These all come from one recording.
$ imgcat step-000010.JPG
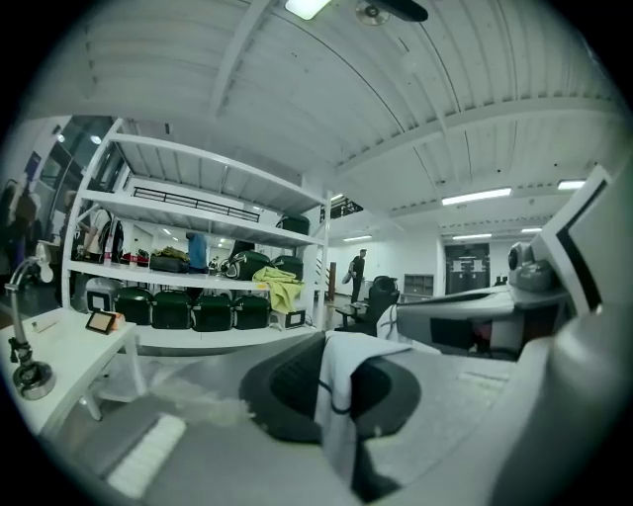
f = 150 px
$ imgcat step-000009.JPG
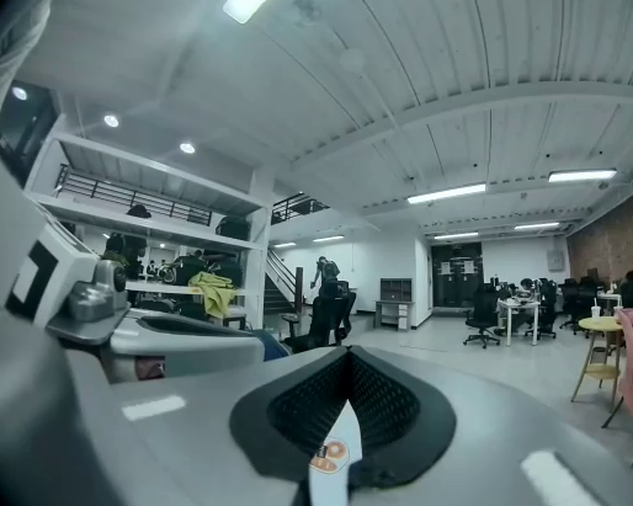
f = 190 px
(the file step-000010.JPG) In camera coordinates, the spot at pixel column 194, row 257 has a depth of 6.4ft.
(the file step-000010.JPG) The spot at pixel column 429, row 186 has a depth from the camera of 7.4ft.
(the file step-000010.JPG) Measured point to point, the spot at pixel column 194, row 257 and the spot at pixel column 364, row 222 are 14.7ft apart.
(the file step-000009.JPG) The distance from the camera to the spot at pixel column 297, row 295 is 16.7ft.
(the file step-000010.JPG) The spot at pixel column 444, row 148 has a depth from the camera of 4.5ft.
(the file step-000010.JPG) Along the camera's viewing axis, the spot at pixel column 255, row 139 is 4.9ft out.
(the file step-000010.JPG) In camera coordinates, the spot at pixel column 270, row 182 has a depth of 3.6ft.
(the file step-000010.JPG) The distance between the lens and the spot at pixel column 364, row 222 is 15.2ft.
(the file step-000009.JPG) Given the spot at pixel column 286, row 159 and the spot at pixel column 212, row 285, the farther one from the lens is the spot at pixel column 286, row 159.
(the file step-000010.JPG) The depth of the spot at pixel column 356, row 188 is 8.7ft.
